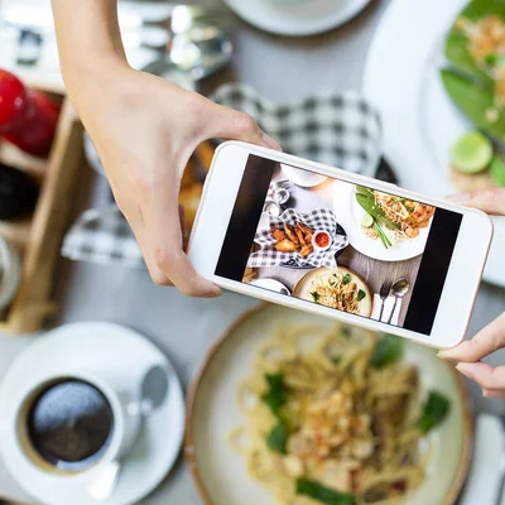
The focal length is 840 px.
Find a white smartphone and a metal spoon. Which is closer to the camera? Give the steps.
White smartphone: pixel (340, 245), depth ≈ 47.9 cm
Metal spoon: pixel (144, 409), depth ≈ 59.3 cm
Depths: 47.9 < 59.3
Closer to the camera: white smartphone
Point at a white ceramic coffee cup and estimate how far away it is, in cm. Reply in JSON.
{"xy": [110, 392], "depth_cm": 54.8}
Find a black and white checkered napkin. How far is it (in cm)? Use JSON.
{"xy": [294, 133], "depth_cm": 61.3}
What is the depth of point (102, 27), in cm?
47.8
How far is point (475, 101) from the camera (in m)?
0.620
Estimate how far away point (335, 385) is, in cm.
60.5
